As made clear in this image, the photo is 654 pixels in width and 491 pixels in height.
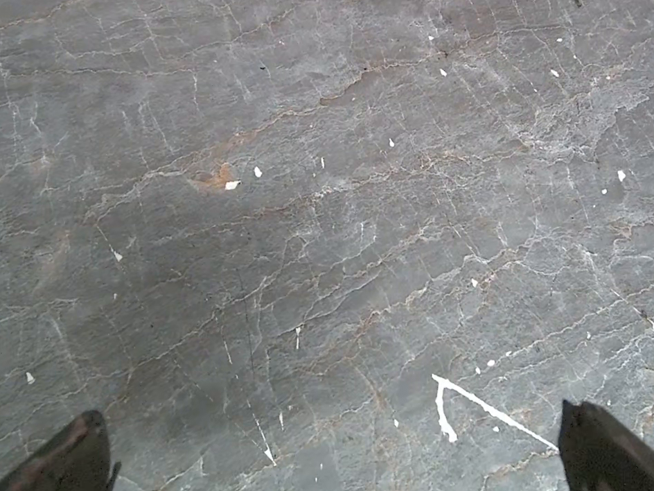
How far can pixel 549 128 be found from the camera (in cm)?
26.0

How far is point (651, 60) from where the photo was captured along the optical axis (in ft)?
0.932

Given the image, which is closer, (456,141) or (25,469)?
(25,469)

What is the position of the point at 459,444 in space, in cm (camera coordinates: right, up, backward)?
(5.7, -7.7, -20.9)

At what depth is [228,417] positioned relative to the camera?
20.3 centimetres

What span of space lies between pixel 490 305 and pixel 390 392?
0.062 metres

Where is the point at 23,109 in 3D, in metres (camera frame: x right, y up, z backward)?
(-0.152, 0.064, -0.231)

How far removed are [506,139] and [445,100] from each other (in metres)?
0.041

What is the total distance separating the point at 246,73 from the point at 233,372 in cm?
14.4

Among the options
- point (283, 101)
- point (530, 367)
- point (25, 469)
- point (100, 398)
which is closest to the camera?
point (25, 469)

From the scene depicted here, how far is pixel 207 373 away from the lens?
0.207 m

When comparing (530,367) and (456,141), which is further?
(456,141)

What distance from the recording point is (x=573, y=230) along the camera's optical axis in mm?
243

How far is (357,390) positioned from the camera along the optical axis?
0.691 ft

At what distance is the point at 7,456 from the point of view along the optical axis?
192 mm

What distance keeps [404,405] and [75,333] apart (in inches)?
5.62

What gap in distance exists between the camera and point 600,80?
275mm

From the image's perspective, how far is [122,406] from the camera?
200 millimetres

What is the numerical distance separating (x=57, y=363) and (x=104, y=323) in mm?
21

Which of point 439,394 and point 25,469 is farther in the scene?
point 439,394

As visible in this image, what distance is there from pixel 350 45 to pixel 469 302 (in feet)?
0.492

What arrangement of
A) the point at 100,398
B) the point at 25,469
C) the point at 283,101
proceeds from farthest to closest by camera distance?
the point at 283,101 > the point at 100,398 > the point at 25,469

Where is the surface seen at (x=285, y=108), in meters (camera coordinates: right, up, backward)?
(-0.022, 0.071, -0.246)
